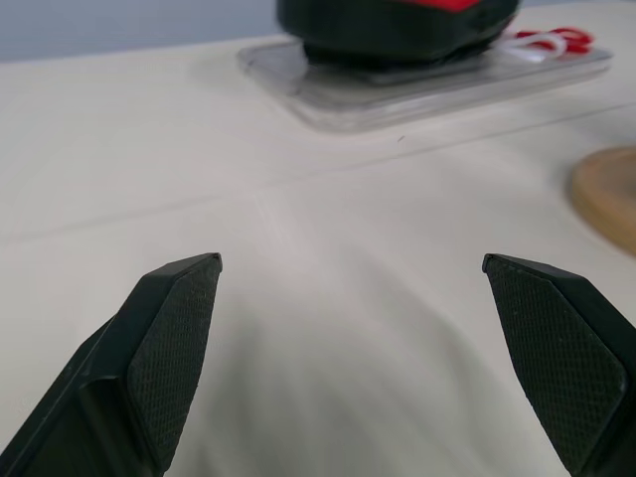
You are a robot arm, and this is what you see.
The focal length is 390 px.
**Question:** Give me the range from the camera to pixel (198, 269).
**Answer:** It's 0.086 m away.

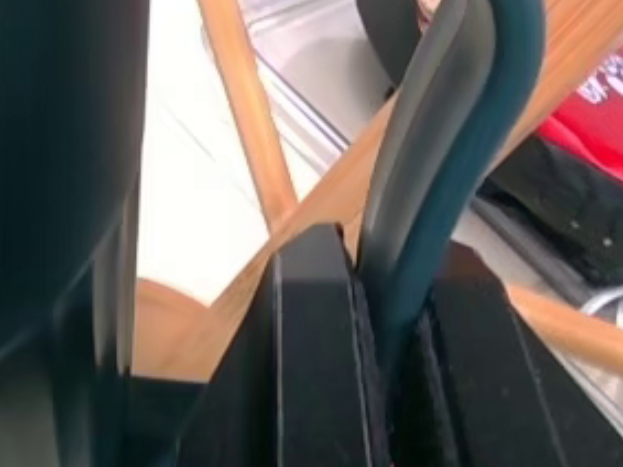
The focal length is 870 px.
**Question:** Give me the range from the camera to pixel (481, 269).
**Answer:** It's 0.083 m away.

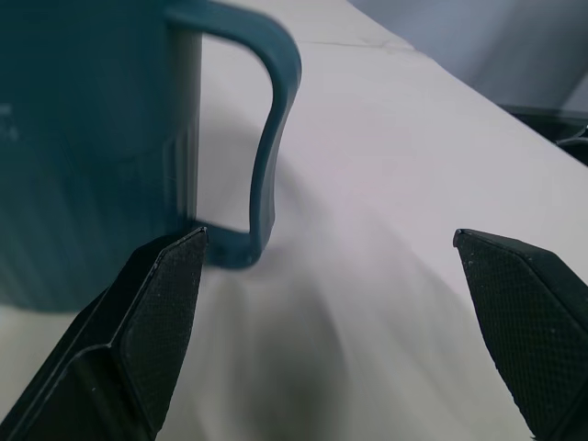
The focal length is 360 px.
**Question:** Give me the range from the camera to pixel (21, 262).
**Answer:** It's 0.098 m away.

